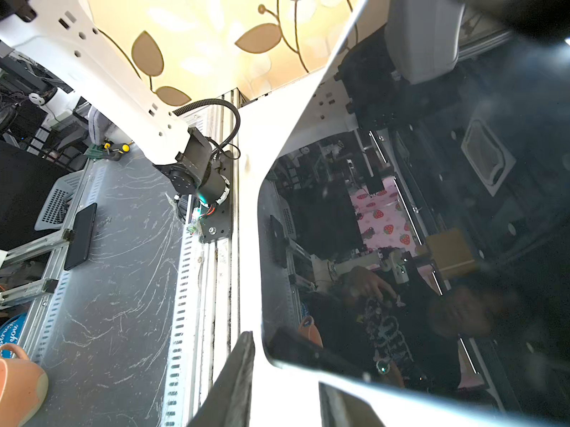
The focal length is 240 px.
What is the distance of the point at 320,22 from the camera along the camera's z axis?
53.6 cm

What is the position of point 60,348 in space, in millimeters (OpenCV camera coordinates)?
(-466, 259, 489)

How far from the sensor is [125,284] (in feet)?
1.617

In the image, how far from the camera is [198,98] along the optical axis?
654 millimetres

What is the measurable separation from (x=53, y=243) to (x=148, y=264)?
0.364 m

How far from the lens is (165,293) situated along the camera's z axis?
0.444m

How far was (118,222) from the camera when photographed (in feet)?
1.940

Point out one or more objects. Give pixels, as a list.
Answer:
- glossy screen (451,221)

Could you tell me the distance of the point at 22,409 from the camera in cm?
41.0

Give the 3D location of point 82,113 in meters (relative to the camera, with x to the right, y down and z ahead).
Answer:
(-0.857, -0.396, 0.985)

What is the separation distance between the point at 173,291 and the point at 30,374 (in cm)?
29.4

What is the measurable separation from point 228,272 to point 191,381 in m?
0.157

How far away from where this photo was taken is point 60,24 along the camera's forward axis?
21.8cm

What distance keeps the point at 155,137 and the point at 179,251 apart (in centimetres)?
22.6

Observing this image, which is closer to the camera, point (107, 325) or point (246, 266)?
point (246, 266)

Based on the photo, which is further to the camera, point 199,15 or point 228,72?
point 228,72

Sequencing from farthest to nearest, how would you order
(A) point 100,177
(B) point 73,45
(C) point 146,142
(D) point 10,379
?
1. (A) point 100,177
2. (D) point 10,379
3. (C) point 146,142
4. (B) point 73,45

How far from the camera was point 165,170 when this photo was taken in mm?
376
